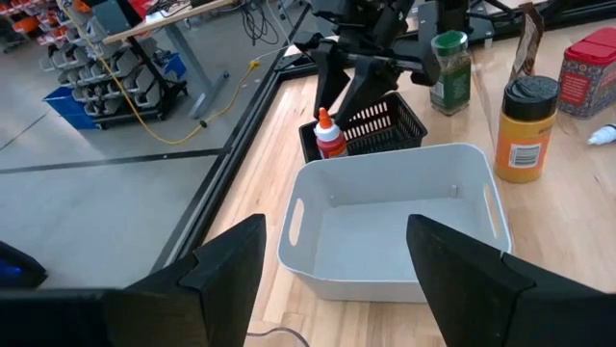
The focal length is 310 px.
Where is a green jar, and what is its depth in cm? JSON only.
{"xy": [449, 92], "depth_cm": 43.8}
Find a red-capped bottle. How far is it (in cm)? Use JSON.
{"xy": [330, 136], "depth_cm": 37.0}
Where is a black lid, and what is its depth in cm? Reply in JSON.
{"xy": [531, 92], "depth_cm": 28.6}
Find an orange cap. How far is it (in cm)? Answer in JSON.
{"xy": [323, 116], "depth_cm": 36.0}
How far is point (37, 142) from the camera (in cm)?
341.6
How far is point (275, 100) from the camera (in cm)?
66.6
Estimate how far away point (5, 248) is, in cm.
171.1
